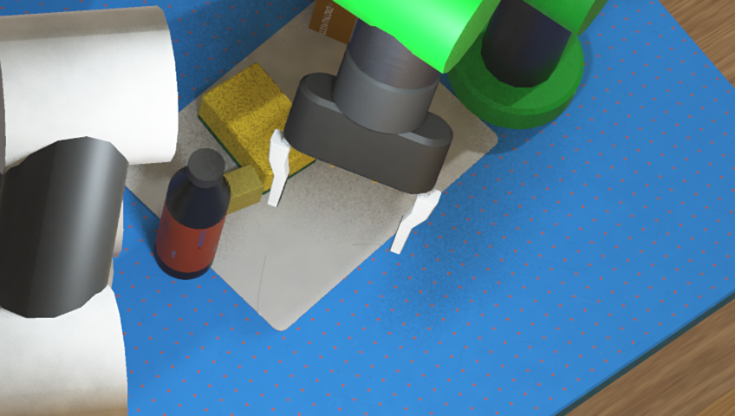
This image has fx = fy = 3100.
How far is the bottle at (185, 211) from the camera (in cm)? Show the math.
Actual size: about 5.1 cm
Edge pixels: (164, 206), (224, 221)
Size in pixels = sqrt((224 - 164)^2 + (221 - 206)^2) = 62 px
Depth = focal length * actual size / size in pixels = 3100 * 5.1 / 62 = 255.0 cm
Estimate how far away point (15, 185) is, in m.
2.14
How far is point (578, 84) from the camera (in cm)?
275.7
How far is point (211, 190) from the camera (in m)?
2.52
